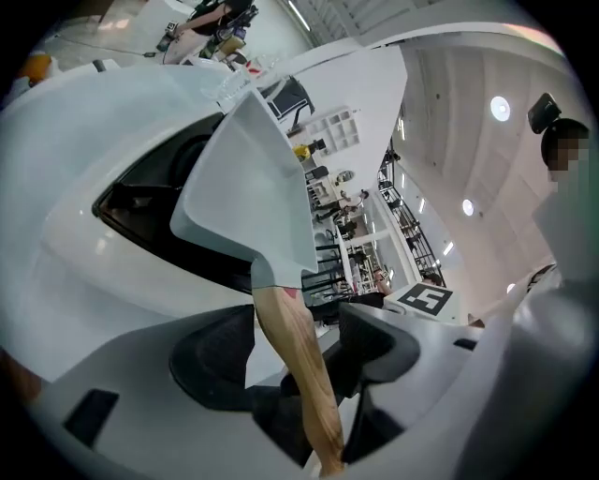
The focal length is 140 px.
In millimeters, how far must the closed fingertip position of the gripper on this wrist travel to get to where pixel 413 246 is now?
6338

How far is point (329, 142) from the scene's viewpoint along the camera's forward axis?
317.3cm

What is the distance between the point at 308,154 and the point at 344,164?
4035 mm

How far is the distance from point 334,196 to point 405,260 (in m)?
3.318

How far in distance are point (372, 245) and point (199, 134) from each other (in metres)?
6.645

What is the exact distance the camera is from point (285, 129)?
2033 mm

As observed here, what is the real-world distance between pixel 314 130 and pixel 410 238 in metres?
5.227

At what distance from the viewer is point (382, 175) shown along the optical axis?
565.0cm

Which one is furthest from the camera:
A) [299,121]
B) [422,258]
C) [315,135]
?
[422,258]

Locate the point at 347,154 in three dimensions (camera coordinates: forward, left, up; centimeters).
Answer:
(348.7, -136.9, 233.4)

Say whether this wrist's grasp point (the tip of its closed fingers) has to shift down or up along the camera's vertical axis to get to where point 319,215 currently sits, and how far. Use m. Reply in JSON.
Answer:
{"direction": "up", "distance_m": 0.768}

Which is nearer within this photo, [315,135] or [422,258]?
[315,135]

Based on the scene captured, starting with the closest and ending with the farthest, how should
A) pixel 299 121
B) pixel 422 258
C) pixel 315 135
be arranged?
1. pixel 299 121
2. pixel 315 135
3. pixel 422 258

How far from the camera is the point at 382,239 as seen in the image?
5486 mm

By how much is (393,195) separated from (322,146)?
7.389 meters

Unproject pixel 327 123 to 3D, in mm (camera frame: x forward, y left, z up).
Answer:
(2741, -668, 2683)

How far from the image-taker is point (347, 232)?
504.3 centimetres

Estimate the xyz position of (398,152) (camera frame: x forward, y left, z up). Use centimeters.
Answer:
(562.2, -503.7, 432.8)

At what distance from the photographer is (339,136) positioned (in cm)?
304.5

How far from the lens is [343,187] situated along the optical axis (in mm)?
4485

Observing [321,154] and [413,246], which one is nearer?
[321,154]

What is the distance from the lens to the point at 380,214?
17.868 ft

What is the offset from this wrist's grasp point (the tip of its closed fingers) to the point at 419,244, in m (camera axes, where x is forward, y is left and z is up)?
(4.498, -4.811, -0.199)

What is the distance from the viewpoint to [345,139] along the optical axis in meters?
3.115

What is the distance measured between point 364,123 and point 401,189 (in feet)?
16.247
